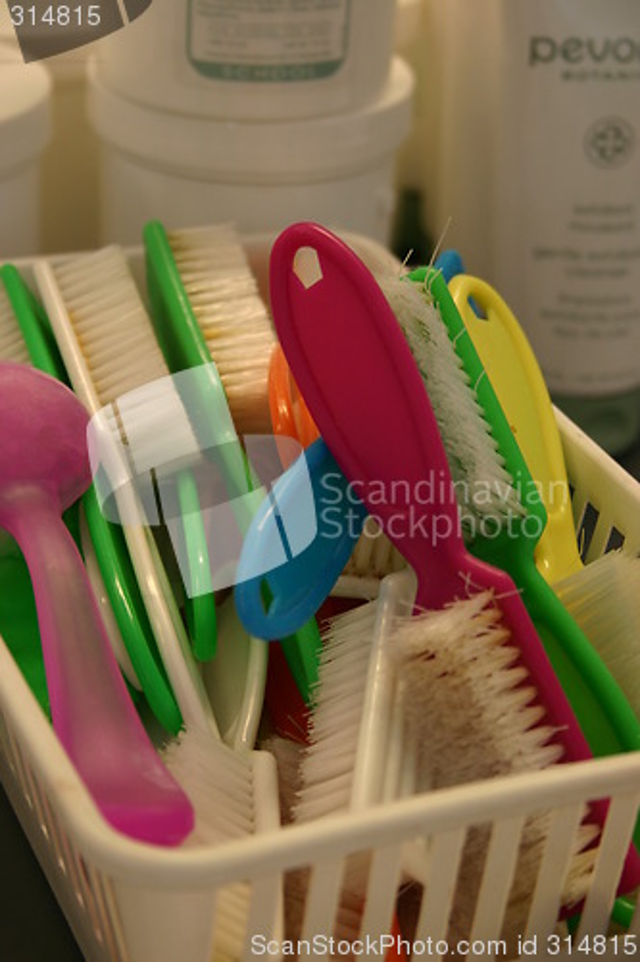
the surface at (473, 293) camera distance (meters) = 0.588
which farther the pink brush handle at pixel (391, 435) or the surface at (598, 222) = surface at (598, 222)
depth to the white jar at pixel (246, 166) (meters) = 0.662
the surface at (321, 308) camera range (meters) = 0.499
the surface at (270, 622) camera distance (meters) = 0.494
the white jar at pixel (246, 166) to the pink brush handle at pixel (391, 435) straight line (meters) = 0.195
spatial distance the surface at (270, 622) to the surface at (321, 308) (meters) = 0.077
